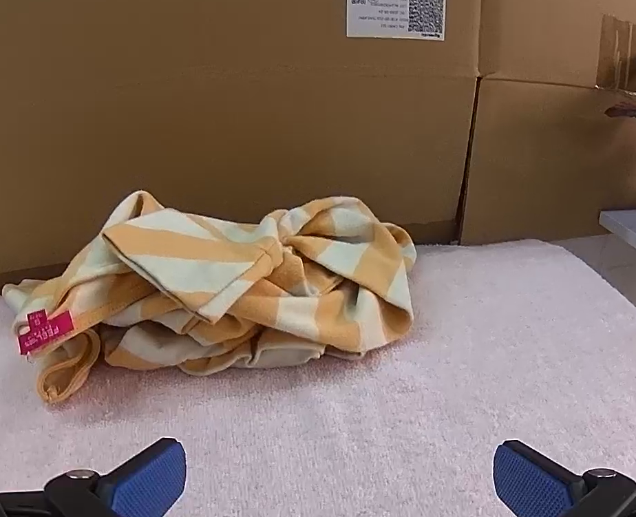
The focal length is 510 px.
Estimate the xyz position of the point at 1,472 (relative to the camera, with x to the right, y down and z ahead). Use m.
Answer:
(-0.177, 0.112, 0.225)

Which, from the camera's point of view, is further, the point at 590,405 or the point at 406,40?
the point at 406,40

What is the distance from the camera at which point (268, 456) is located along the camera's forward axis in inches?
9.47

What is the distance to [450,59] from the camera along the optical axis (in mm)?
385

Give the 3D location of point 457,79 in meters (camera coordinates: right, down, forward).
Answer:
(0.112, -0.149, 0.395)

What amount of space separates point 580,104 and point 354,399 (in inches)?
14.14

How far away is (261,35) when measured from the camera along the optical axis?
0.355m

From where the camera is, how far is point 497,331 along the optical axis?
1.071ft

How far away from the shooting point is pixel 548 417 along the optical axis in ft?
0.822

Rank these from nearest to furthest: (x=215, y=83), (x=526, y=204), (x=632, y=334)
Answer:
(x=632, y=334) < (x=215, y=83) < (x=526, y=204)

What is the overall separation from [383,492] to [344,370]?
92mm

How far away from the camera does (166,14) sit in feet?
1.099

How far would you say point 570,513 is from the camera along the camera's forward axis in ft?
0.224

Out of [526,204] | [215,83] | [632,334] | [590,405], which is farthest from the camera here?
[526,204]

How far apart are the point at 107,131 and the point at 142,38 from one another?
77 millimetres

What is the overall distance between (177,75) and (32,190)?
154 millimetres

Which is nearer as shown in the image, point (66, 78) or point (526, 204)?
point (66, 78)

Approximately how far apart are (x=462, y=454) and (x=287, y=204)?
26.1 centimetres

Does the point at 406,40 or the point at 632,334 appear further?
the point at 406,40

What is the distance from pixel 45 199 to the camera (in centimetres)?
38.6

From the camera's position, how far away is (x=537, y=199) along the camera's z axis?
1.545 ft

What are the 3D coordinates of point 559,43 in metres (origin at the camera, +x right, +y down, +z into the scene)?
(0.211, -0.199, 0.396)

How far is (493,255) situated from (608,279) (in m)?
0.228
